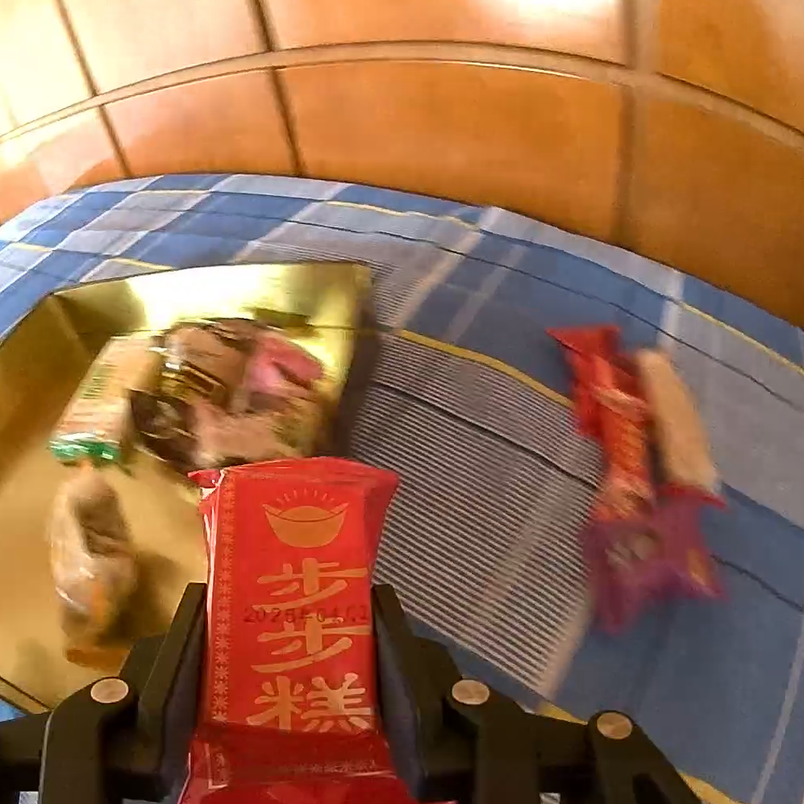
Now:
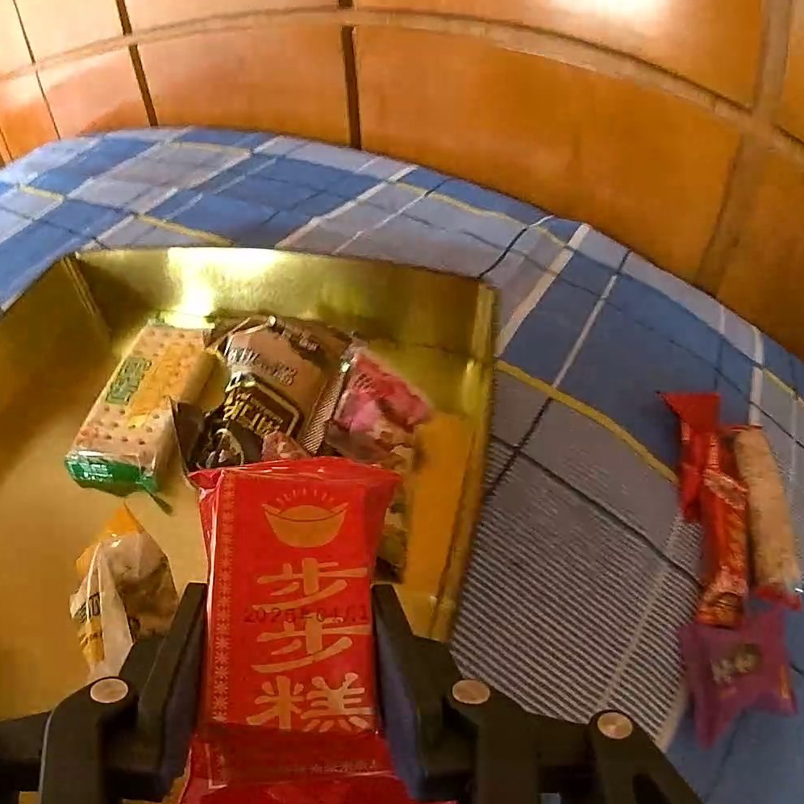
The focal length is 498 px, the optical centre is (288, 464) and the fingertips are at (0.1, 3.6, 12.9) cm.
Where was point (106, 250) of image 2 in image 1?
[80, 286]
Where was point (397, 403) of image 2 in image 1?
[295, 368]
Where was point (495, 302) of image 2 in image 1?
[375, 276]
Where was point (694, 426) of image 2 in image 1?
[585, 355]
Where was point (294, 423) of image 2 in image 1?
[222, 395]
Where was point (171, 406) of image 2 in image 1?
[128, 394]
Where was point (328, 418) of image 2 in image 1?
[247, 388]
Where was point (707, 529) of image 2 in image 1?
[601, 439]
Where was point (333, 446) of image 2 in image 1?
[252, 410]
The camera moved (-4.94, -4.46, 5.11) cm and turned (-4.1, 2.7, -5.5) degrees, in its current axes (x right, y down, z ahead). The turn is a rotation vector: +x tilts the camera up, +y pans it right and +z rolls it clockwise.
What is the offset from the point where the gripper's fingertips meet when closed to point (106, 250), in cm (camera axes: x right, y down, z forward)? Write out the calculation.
In image 1: (80, 286)
Lens distortion: too large to triangulate
Estimated depth ≈ 28.3 cm
Right of the camera ≈ -11.7 cm
Down from the camera ≈ -13.7 cm
Offset = (right, down, depth) − fingertips = (-11.7, -13.7, 28.3) − (0.1, 3.6, 12.9) = (-11.8, -17.3, 15.4) cm
If I closed now, would that point be between the fingertips? no
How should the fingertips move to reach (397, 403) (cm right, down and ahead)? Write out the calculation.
In image 1: (295, 368)
Lens distortion: small
With the camera's turn undone = (295, 368) rotated by (4.1, -2.7, 5.5) degrees = (283, 331)
Parallax in x = 283 − 397 = -114 px
Pixels from centre = 283 − 288 = -5 px
Depth = (focal length × move right − pixels from centre × move ahead) / parallax = (498 × (-4.94) − (-5) × 5.11) / (-114) = (-2460.12 − (-25.55)) / (-114) = -2434.57 / (-114) = 21.4 cm
Right of the camera = (x − centre x) × depth / focal length = (397 − 288) × 21.4 / 498 = 4.7 cm
Down from the camera = (y − centre y) × depth / focal length = (403 − 464) × 21.4 / 498 = -2.6 cm
Offset = (right, down, depth) − fingertips = (4.7, -2.6, 21.4) − (0.1, 3.6, 12.9) = (4.6, -6.2, 8.5) cm
If I closed now, would that point be between the fingertips? no
